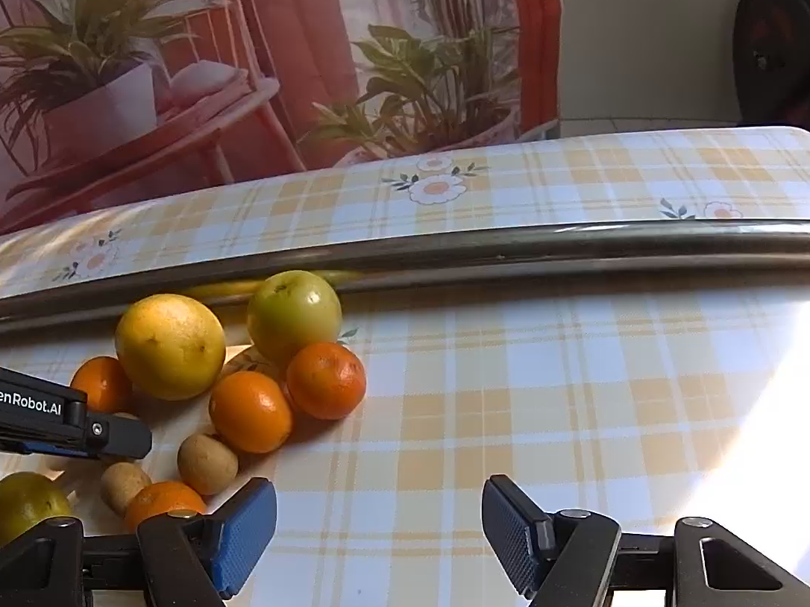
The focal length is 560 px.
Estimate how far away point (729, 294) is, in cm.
25.2
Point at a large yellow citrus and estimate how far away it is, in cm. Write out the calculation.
Pixel: (169, 338)
Edge pixels: (170, 294), (170, 400)
Apparent span = 400 − 294 = 106 px
True span ≈ 5.2 cm
Distance from the camera = focal length × true span ÷ apparent span = 560 × 5.2 ÷ 106 = 27.5 cm
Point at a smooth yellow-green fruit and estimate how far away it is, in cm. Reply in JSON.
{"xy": [24, 499], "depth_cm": 21.6}
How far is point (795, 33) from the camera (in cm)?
67.0
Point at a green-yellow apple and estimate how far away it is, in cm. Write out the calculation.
Pixel: (293, 311)
Edge pixels: (249, 336), (334, 292)
Apparent span = √((334 − 249)² + (336 − 292)²) = 96 px
True span ≈ 4.6 cm
Distance from the camera = focal length × true span ÷ apparent span = 560 × 4.6 ÷ 96 = 26.8 cm
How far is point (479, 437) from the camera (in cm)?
23.7
